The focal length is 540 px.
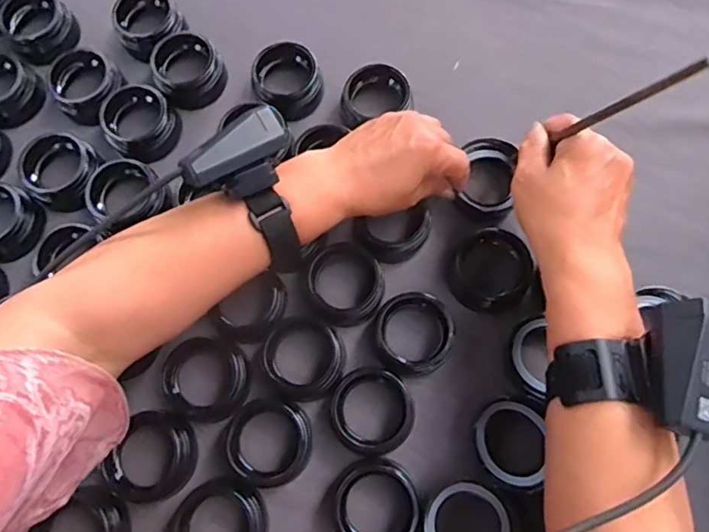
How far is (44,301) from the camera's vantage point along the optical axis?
316 millimetres

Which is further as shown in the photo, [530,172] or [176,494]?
[176,494]

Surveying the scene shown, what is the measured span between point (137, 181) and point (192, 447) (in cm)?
23.7

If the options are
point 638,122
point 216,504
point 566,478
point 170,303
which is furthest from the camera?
point 638,122

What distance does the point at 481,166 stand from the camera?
1.612 feet

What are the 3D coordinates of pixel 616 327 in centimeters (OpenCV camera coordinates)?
(15.7, 3.7, 32.4)

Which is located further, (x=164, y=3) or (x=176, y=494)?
(x=164, y=3)

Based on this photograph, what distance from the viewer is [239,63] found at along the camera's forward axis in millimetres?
525

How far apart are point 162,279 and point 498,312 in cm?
26.8

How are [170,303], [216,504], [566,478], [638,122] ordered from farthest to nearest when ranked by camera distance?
1. [638,122]
2. [216,504]
3. [170,303]
4. [566,478]

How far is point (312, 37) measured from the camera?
0.536 metres

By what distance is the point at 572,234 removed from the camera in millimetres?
347

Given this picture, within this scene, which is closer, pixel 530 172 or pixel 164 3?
pixel 530 172

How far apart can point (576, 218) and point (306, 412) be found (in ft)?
0.827

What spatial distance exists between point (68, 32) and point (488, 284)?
0.473 m

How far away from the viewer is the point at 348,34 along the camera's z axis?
54.0 cm

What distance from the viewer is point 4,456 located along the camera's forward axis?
26.9 cm

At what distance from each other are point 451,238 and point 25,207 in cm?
37.4

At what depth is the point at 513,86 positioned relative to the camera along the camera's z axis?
522mm

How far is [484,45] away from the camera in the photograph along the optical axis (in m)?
0.536

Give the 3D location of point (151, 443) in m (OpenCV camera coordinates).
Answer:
(-0.164, 0.143, 0.442)

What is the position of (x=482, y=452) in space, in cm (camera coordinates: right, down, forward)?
(9.6, 14.1, 41.0)

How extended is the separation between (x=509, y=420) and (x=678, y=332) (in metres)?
0.177
